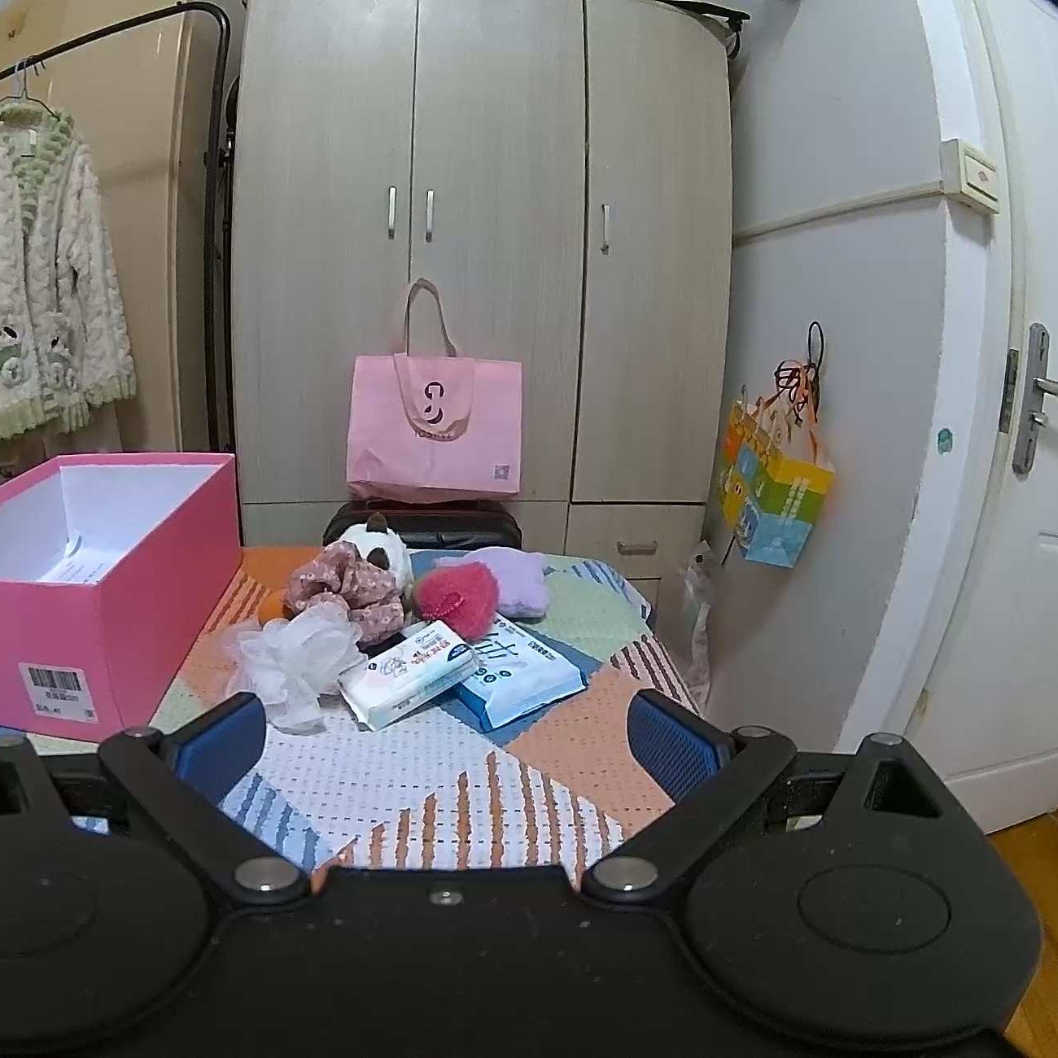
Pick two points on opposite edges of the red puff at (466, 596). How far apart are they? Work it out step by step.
Physical size ≈ 6.2 cm
Opposite edges: (423, 575), (497, 612)
Apparent size = sqrt((497 - 423)^2 + (612 - 575)^2) = 83 px
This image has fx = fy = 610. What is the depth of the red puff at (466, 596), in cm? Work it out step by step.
Distance from the camera = focal length * physical size / apparent size = 610 * 6.2 / 83 = 45.6 cm
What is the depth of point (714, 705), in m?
1.289
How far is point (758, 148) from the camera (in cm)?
96.7
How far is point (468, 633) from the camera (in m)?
0.422
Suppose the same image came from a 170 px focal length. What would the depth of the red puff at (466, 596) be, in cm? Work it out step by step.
Distance from the camera = focal length * physical size / apparent size = 170 * 6.2 / 83 = 12.7 cm
